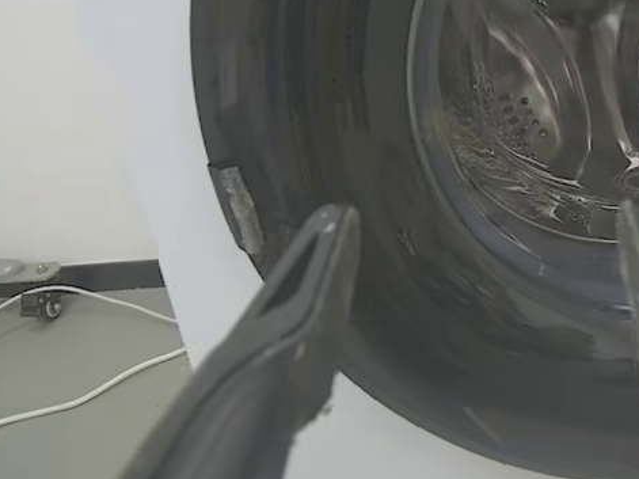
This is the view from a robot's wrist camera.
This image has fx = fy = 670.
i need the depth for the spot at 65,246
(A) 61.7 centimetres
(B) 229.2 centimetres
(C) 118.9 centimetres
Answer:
(C) 118.9 centimetres
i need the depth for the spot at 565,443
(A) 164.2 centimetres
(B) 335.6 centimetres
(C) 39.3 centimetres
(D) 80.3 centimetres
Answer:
(C) 39.3 centimetres
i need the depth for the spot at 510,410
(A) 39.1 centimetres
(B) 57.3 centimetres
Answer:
(A) 39.1 centimetres
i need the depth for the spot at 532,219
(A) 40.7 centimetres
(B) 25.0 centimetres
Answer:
(A) 40.7 centimetres
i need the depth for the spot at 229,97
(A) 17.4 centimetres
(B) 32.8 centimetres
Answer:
(B) 32.8 centimetres
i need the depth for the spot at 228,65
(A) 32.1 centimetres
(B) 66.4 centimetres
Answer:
(A) 32.1 centimetres
